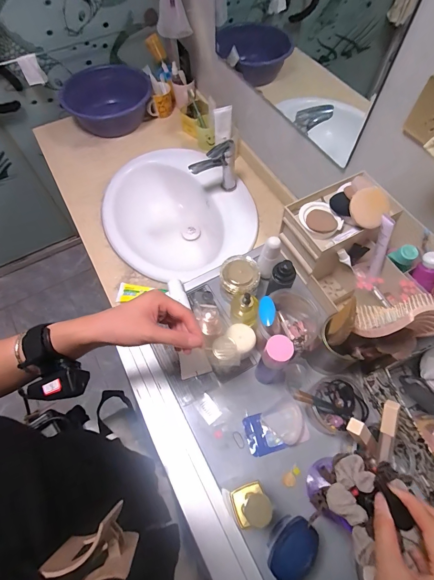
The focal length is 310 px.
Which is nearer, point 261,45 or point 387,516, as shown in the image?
point 387,516

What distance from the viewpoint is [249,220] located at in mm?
1061

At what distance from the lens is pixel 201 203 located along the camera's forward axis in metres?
1.080

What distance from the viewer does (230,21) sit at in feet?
4.273

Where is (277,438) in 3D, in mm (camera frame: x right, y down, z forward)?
(96, 235, 495)

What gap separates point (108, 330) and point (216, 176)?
0.792 metres

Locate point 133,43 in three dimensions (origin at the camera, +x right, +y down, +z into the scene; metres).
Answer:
(-0.307, -0.910, 1.153)

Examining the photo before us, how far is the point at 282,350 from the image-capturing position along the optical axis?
16.14 inches

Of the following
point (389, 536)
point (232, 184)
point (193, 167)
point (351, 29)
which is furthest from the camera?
point (351, 29)

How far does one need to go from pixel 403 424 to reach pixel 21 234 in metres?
1.820

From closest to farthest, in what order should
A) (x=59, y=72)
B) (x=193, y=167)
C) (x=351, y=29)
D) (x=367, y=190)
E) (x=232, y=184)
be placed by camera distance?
(x=367, y=190), (x=193, y=167), (x=232, y=184), (x=59, y=72), (x=351, y=29)

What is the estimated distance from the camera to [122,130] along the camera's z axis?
45.12 inches

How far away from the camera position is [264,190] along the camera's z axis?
1.019 m

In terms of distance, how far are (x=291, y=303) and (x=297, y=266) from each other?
88mm

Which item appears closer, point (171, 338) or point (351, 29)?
point (171, 338)

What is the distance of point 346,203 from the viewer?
1.760ft

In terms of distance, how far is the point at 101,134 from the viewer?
114.9cm

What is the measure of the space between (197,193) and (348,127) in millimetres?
588

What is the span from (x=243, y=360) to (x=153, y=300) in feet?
0.805

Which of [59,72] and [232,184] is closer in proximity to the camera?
[232,184]

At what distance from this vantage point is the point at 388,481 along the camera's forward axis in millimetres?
304

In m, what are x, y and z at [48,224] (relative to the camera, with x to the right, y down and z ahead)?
(-0.888, -0.344, 1.649)

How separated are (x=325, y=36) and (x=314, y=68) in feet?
1.741
